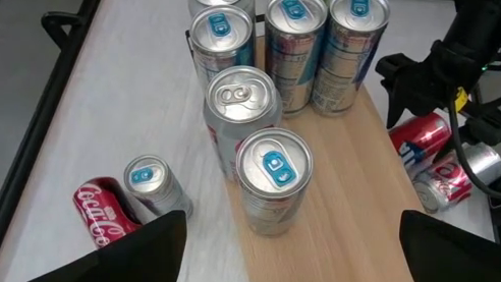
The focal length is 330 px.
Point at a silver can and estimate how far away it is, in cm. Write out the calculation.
Position in the image: (151, 183)
Opposite edges: (144, 204), (174, 175)
Span in pixels = √((174 - 144)² + (204 - 175)²) = 42 px
Physical span ≈ 4.8 cm
Depth = focal length × physical span / span in pixels = 330 × 4.8 / 42 = 37.7 cm
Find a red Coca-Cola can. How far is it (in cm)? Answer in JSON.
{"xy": [98, 204], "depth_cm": 43.3}
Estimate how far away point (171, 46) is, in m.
0.619
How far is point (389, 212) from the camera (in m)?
0.344
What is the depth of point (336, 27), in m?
0.277
